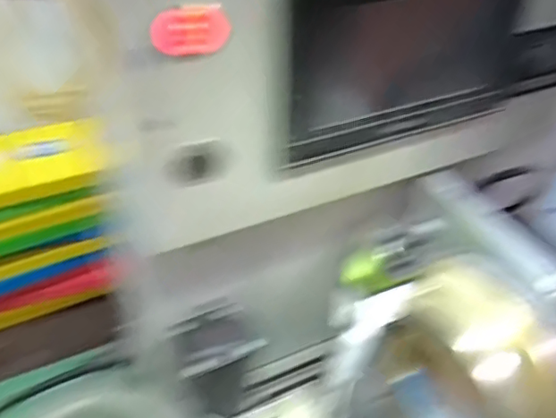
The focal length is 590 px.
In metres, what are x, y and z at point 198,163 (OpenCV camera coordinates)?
(-0.035, -0.020, 0.262)

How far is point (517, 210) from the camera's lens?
46.6 centimetres

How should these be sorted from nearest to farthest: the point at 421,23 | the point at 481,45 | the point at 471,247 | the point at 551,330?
the point at 551,330 → the point at 471,247 → the point at 481,45 → the point at 421,23

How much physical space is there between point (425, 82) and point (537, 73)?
73mm

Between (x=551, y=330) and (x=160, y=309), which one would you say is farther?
(x=160, y=309)

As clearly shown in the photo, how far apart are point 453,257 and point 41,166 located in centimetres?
29.6

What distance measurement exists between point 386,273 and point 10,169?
286mm

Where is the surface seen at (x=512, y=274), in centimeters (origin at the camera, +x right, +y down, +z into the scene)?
(10.3, 2.9, 25.7)

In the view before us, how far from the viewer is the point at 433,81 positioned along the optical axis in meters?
0.38

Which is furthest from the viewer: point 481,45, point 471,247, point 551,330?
point 481,45

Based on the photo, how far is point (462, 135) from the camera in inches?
12.80

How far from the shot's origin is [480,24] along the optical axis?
1.002ft

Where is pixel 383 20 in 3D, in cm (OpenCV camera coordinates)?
(6.8, -12.2, 37.8)

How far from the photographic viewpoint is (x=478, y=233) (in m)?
0.27

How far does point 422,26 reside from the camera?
35.1 cm

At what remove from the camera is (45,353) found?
18.59 inches

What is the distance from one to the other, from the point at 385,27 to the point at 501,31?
0.10 meters

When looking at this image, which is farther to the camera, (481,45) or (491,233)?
(481,45)

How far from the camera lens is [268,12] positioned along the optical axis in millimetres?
237

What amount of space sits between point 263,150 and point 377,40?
0.552ft

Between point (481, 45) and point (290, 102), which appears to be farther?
point (481, 45)

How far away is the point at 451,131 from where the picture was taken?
32.1 cm

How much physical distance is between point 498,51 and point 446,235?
0.375 ft
